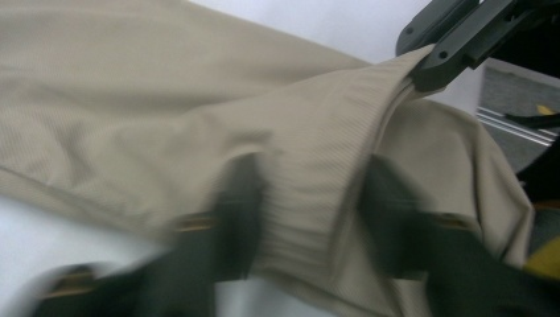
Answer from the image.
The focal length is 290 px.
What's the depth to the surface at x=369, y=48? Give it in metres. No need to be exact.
0.21
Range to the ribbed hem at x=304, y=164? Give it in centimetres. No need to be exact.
9
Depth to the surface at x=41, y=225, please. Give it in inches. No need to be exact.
4
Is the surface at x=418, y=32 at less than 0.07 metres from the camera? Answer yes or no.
no
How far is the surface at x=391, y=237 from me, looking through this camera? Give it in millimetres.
69
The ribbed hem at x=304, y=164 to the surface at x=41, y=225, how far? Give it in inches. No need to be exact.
4
